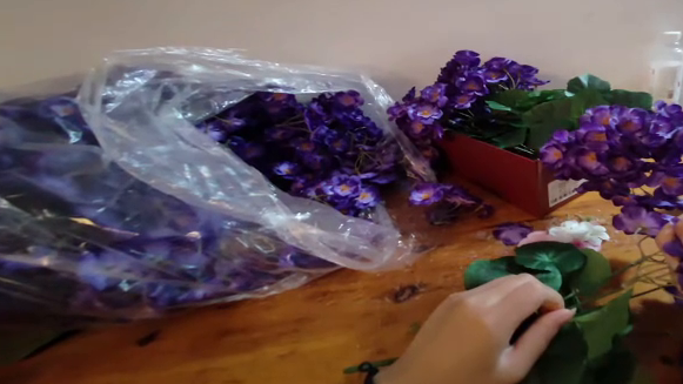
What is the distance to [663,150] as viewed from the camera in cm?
26.0

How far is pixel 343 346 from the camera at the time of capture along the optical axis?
1.291 feet

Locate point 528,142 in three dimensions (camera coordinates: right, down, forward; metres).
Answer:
(0.234, -0.078, 0.437)

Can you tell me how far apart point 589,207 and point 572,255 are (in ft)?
0.647

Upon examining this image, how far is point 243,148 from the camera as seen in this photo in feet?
2.143

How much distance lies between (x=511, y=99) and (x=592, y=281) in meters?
0.364

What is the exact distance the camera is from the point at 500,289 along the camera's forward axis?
23.8 centimetres

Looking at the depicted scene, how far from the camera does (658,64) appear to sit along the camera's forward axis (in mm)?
544

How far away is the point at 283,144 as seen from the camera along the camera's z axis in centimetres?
65.9

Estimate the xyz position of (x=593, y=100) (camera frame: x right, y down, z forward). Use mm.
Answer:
(292, -139, 364)

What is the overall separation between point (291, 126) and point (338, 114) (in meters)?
0.080

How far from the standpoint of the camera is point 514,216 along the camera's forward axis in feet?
1.532

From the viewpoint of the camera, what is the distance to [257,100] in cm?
63.8

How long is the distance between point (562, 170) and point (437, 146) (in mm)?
275

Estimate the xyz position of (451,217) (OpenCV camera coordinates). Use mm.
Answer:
(143, 51, 504)

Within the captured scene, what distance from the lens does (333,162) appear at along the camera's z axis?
25.06 inches
